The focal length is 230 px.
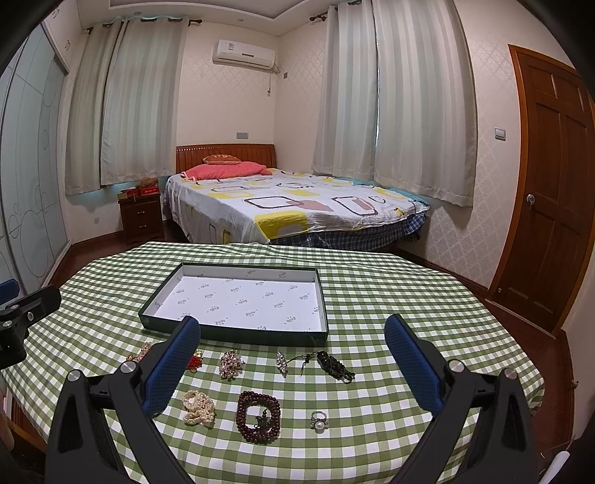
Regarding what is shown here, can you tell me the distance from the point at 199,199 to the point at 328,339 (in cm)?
117.7

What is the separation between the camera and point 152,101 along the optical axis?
1710 millimetres

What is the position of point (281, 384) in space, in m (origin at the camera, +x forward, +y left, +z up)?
(0.277, 0.011, -0.176)

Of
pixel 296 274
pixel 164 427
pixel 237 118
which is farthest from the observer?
pixel 237 118

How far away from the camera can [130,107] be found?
1587mm

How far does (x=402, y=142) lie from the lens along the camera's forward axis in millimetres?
1477

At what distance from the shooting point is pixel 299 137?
100.26 inches

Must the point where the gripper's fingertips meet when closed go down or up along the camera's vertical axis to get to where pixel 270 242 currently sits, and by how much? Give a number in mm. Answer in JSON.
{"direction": "up", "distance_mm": 79}

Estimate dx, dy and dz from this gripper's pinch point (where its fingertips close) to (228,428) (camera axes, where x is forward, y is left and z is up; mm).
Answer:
(76, 75, -169)

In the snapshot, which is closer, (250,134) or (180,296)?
(180,296)

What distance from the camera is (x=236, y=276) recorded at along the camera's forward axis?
1.720ft

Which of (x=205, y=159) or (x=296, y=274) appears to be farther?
(x=205, y=159)

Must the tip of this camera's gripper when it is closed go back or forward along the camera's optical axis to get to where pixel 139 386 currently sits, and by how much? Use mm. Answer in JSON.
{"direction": "back", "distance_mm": 72}

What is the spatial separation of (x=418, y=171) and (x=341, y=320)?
1.54m

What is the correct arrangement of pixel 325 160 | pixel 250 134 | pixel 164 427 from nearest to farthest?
pixel 164 427 → pixel 325 160 → pixel 250 134

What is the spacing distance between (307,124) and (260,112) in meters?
0.79

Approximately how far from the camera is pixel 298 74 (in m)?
2.24

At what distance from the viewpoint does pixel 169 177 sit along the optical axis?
7.290ft

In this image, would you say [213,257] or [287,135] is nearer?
[213,257]

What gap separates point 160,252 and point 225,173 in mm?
1746

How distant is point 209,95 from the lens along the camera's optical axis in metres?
2.18

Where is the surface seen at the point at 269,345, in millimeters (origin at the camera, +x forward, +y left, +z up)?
(344, 33, -144)

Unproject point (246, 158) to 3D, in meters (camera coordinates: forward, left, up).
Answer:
(2.761, 0.571, 1.259)

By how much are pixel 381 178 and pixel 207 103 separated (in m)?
2.21

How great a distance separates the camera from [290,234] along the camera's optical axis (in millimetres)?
849

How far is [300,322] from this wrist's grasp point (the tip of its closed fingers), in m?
0.28

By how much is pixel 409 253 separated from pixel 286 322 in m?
1.72
